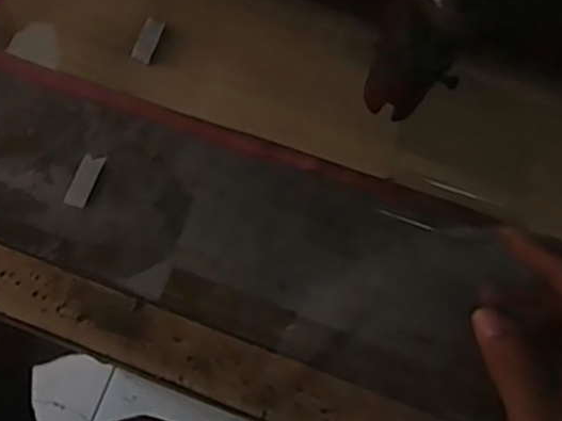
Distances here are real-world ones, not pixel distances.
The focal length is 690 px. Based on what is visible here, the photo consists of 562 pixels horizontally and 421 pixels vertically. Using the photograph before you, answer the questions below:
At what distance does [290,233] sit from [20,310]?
15.6 centimetres

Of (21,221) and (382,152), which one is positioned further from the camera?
(382,152)

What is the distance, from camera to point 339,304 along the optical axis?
0.40 metres

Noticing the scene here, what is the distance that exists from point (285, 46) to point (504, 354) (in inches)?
8.49

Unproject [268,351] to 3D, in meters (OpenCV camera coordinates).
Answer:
(-0.008, 0.075, 0.379)

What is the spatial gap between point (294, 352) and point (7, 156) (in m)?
0.20

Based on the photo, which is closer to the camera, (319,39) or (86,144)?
(86,144)

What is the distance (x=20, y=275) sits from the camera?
36.5 cm

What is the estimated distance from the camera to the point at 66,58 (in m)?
0.41

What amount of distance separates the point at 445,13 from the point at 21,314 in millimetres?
255

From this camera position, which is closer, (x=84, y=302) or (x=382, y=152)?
(x=84, y=302)

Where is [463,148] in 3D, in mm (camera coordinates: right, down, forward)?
(106, -38, 441)

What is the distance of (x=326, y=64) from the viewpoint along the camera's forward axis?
1.435 feet

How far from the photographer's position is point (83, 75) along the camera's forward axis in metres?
0.41

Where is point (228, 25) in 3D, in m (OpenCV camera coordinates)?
(-0.034, -0.119, 0.439)

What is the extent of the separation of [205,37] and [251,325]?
181mm

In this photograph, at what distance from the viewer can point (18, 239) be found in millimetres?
367

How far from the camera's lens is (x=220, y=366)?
1.233 ft

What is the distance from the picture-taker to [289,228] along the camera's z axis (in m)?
0.40

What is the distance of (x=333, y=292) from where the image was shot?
39.6 cm

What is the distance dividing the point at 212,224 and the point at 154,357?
3.19 inches
